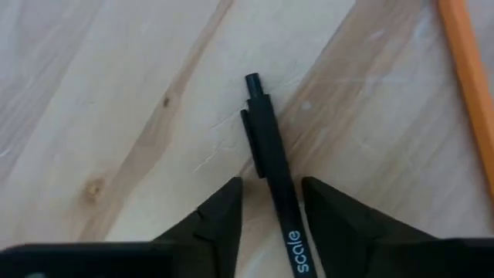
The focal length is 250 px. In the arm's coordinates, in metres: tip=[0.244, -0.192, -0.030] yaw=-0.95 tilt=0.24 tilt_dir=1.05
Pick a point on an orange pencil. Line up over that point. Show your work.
Orange pencil: at (472, 76)
Where the gripper would land: (272, 185)
Error right in the image ≈ 0.061 m
Error up in the image ≈ 0.042 m
Image right, in the arm's axes = (cos(yaw), sin(yaw)) = (cos(-0.95), sin(-0.95)) = (0.582, -0.813)
Image up, in the arm's axes = (-sin(yaw), cos(yaw)) = (0.813, 0.582)
Move = error right · image right + error up · image up = 0.061 · (0.582, -0.813) + 0.042 · (0.813, 0.582) = (0.070, -0.025) m
Target = tip + move = (0.244, -0.192) + (0.070, -0.025) = (0.314, -0.217) m
Distance to move = √(0.070² + (-0.025)²) = 0.074 m
Lined up to begin with (within 0.02 m)? 0.074 ≥ 0.02, so no
